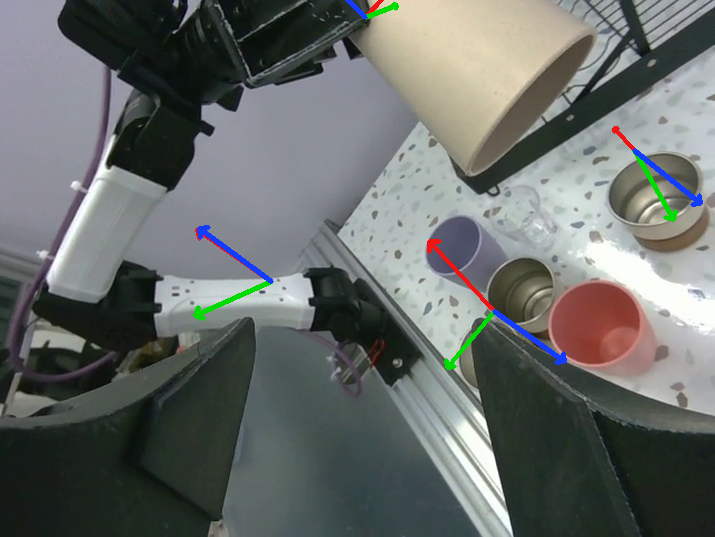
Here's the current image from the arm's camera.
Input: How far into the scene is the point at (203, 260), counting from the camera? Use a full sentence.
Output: The image puts the point at (203, 260) at a depth of 83.1 centimetres.
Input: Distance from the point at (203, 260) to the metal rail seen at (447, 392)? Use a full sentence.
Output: The distance from the metal rail seen at (447, 392) to the point at (203, 260) is 52.0 centimetres.
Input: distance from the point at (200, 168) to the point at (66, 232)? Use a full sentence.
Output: The segment joining the point at (200, 168) and the point at (66, 232) has a length of 33.6 centimetres.
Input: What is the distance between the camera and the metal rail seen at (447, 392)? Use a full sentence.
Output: Looking through the camera, the metal rail seen at (447, 392) is about 57.2 centimetres away.
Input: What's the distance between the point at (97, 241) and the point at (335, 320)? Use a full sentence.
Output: Measured in 3D, the distance from the point at (97, 241) to the point at (335, 320) is 29.7 centimetres.
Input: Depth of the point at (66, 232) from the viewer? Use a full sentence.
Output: Relative to the camera, the point at (66, 232) sits at a depth of 43.1 centimetres.
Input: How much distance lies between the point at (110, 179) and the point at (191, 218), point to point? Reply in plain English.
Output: Straight-line distance, the point at (110, 179) to the point at (191, 218): 41.3 centimetres.
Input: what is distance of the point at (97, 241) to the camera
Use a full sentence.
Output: Measured from the camera, the point at (97, 241) is 41.3 centimetres away.
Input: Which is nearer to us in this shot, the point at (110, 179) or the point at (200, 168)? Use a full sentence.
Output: When the point at (110, 179) and the point at (200, 168) are compared by distance to the camera, the closer is the point at (110, 179).
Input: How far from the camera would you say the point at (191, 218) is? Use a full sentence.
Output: The range from the camera to the point at (191, 218) is 77.7 centimetres.
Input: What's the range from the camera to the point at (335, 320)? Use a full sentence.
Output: By my estimate, the point at (335, 320) is 59.7 centimetres from the camera.
